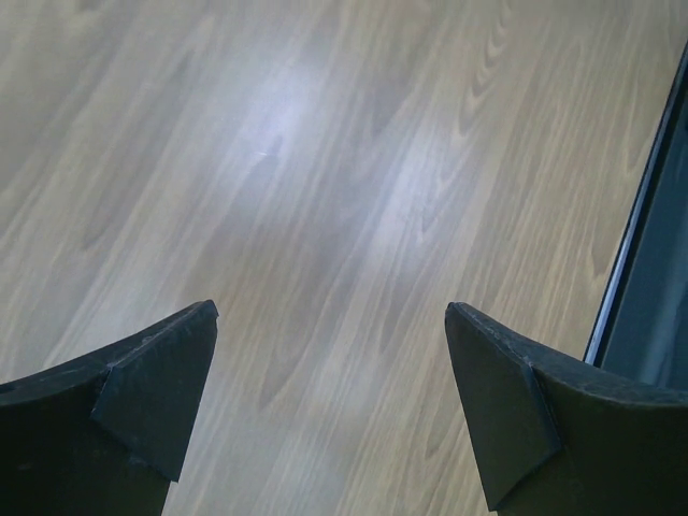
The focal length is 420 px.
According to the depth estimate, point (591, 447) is 63 mm from the camera.
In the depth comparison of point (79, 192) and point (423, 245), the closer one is point (79, 192).
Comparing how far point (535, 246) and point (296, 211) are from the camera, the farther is point (535, 246).
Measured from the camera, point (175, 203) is 285 mm away.
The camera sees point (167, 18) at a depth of 288 mm.
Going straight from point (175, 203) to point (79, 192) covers 59 mm.
